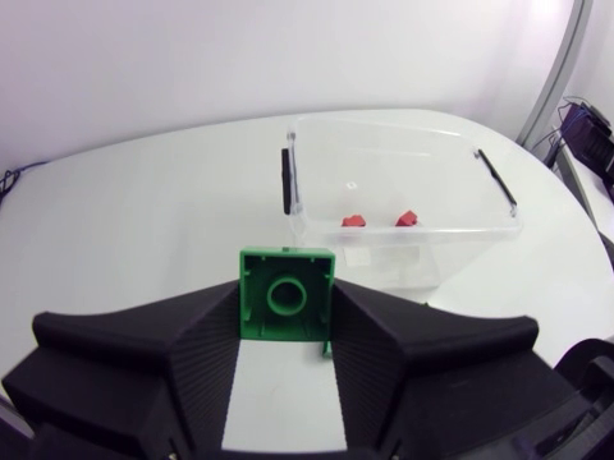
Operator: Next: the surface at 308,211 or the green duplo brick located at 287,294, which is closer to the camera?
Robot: green duplo brick located at 287,294
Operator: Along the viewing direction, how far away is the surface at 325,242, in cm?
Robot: 24.9
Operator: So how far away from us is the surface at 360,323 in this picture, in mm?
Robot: 69
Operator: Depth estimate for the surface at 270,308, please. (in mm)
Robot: 101
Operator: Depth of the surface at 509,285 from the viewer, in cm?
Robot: 43.9
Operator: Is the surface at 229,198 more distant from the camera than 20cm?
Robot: yes
